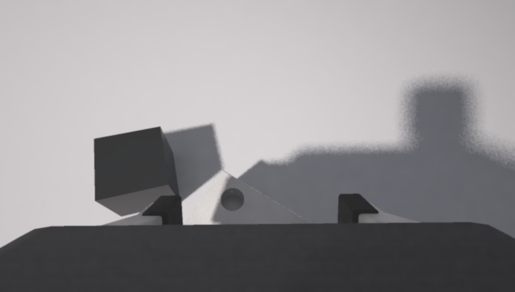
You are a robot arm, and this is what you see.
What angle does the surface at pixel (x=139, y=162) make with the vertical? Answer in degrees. 90
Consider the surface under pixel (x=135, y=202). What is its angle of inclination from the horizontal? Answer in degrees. 90
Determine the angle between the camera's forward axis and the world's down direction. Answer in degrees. 26
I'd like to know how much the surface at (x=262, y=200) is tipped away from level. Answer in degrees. 0
